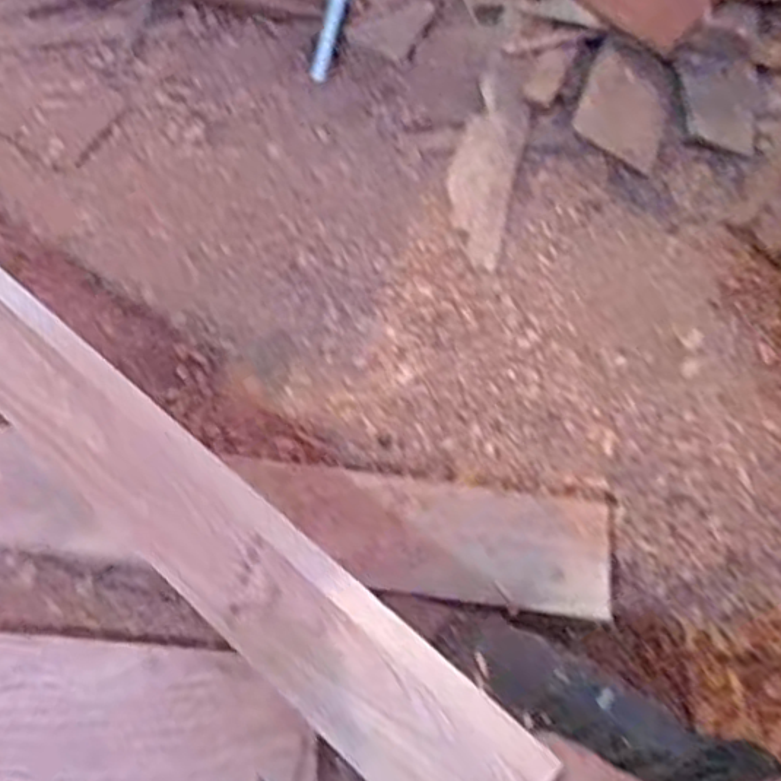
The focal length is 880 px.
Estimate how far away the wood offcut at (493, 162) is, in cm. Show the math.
Endpoints: (509, 62), (467, 256)
Physical size ≈ 21.7 cm
Size in pixels = √((509 − 467)² + (256 − 62)²) = 198 px
Depth = focal length × physical size ÷ size in pixels = 880 × 21.7 ÷ 198 = 96.4 cm
